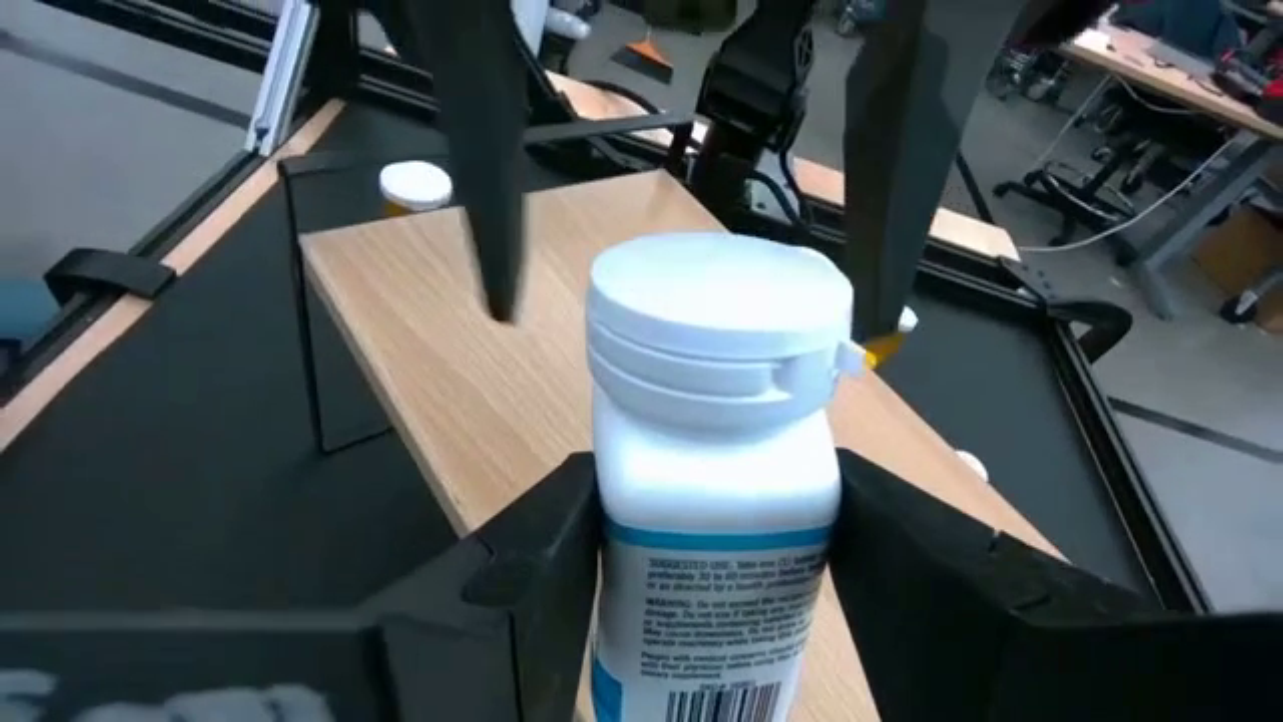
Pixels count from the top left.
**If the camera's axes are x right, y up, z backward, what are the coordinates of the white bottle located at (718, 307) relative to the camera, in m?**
(0.010, 0.007, -0.085)

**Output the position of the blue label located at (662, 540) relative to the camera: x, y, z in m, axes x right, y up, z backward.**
(0.002, -0.023, -0.086)

